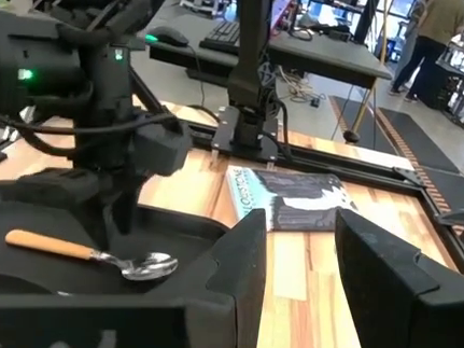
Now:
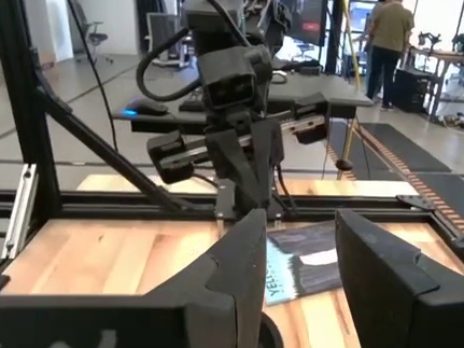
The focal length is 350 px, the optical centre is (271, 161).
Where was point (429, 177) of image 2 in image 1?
[435, 174]
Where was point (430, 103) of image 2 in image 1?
[455, 103]
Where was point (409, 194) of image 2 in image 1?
[406, 168]
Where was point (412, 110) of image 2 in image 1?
[436, 106]
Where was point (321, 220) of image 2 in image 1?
[313, 172]
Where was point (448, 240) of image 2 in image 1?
[431, 215]
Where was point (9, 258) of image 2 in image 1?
[9, 140]
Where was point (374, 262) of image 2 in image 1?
on the gripper
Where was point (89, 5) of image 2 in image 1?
out of view
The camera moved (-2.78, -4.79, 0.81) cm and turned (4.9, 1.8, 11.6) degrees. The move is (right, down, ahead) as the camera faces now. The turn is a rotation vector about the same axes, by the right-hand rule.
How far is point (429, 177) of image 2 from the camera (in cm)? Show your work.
Same point in image 1: (435, 174)
Lens distortion: small
Without the rotation = (435, 174) rotated by (-4.9, -1.8, -11.6) degrees = (425, 172)
Shift in y = 172 - 177 = -5 px, too small to triangulate
Depth ~ 282.7 cm
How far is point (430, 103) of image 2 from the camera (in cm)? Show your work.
Same point in image 1: (455, 103)
Lens distortion: small
Without the rotation = (455, 103) rotated by (-4.9, -1.8, -11.6) degrees = (427, 100)
Shift in x = 427 - 430 = -3 px, too small to triangulate
Depth ~ 441.4 cm
